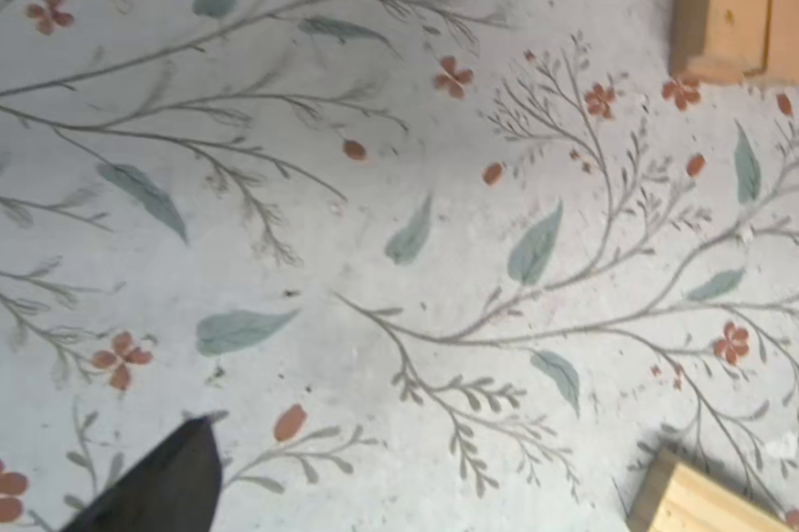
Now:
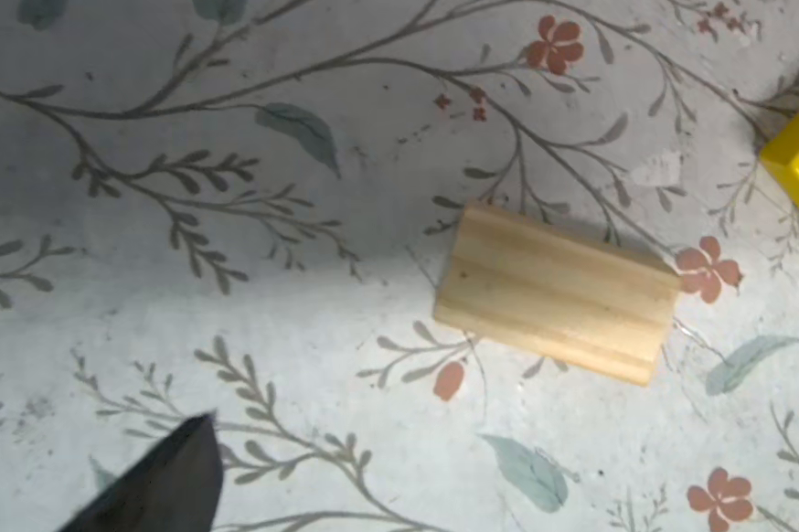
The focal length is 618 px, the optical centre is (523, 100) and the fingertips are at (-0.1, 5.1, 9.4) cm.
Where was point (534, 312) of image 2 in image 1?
out of view
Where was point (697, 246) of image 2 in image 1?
out of view
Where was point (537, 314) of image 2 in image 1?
out of view
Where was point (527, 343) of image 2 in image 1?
out of view
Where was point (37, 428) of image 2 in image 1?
out of view
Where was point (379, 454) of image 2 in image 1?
out of view
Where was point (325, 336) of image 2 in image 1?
out of view
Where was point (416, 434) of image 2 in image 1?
out of view
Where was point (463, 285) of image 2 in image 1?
[667, 521]
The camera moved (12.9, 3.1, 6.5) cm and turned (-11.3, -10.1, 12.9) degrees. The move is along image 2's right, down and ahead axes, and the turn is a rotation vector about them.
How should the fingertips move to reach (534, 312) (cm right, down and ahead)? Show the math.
Match in image 1: out of view, so can't triangulate
Depth by eye ≈ 15.9 cm
Right of the camera ≈ 0.3 cm
Down from the camera ≈ 5.1 cm
Offset = (right, down, depth) - fingertips = (0.3, 5.1, 15.9) - (-0.1, 5.1, 9.4) = (0.4, 0.0, 6.5) cm
Between the fingers? no
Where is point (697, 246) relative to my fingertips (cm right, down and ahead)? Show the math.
Match in image 1: out of view, so can't triangulate
Depth by eye ≈ 17.7 cm
Right of the camera ≈ 5.0 cm
Down from the camera ≈ 3.9 cm
Offset = (right, down, depth) - fingertips = (5.0, 3.9, 17.7) - (-0.1, 5.1, 9.4) = (5.1, -1.2, 8.3) cm
Between the fingers? no
